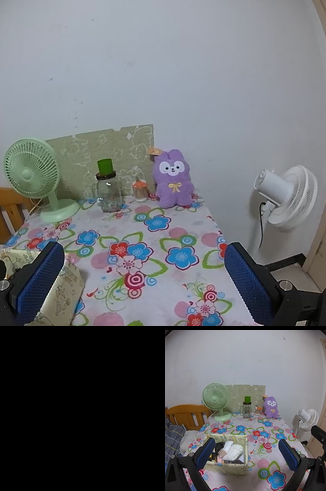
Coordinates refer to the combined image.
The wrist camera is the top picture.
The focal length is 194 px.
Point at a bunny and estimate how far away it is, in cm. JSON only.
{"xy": [173, 178], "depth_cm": 67.9}
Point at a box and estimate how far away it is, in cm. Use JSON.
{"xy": [57, 300], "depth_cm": 26.6}
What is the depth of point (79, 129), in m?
0.733
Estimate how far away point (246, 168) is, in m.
0.789
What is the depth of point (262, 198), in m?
0.845
